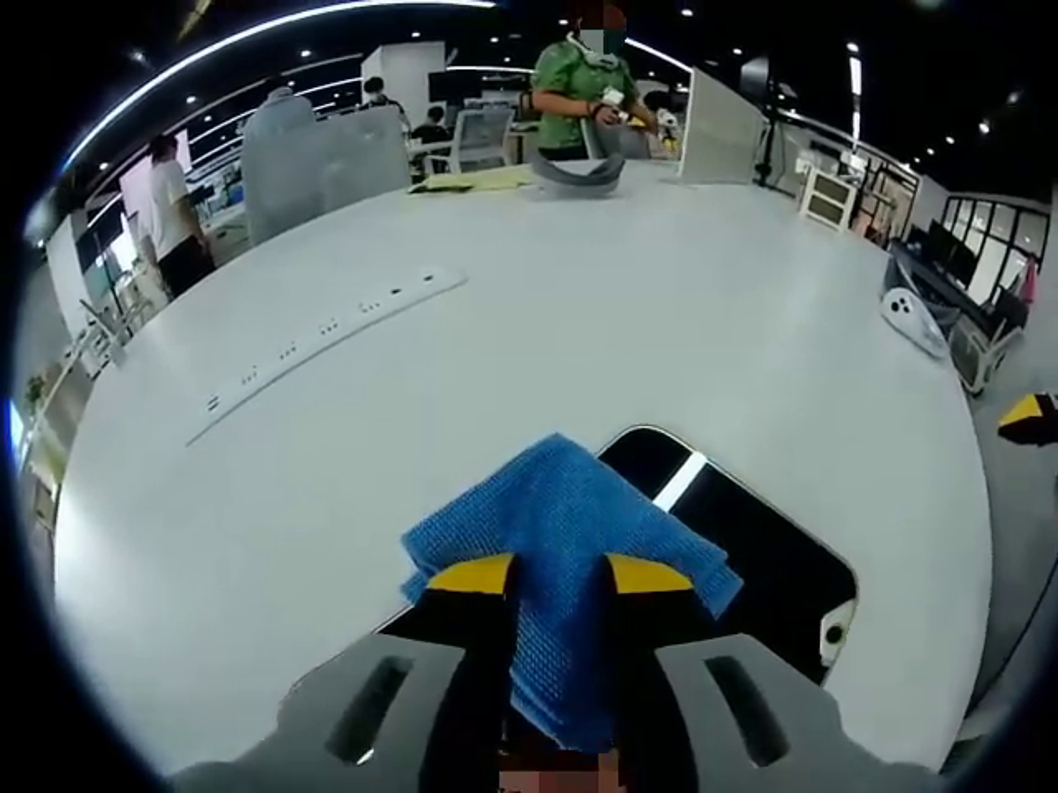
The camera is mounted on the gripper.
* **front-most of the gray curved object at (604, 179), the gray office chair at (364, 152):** The gray curved object.
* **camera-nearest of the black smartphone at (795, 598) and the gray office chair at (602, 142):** The black smartphone.
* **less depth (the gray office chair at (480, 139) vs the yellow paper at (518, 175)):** The yellow paper.
